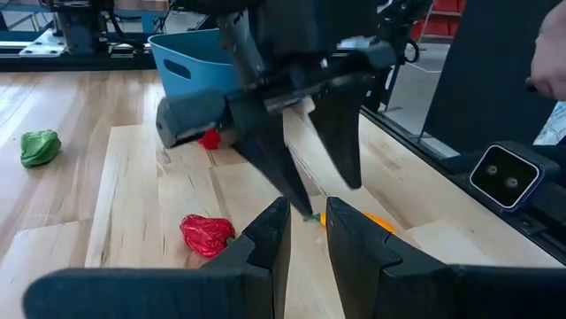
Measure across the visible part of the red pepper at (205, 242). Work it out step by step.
True size ~ 2.4 cm
Edges: (204, 256), (209, 218)
Apparent size = sqrt((209 - 204)**2 + (256 - 218)**2) = 38 px
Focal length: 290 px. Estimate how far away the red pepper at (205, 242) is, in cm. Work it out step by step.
Depth = focal length * true size / apparent size = 290 * 2.4 / 38 = 18.3 cm
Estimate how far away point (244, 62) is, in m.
0.19
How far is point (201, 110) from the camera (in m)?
0.15
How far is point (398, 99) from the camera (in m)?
2.69
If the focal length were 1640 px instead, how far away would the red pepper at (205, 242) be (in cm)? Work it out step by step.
Depth = focal length * true size / apparent size = 1640 * 2.4 / 38 = 103.6 cm
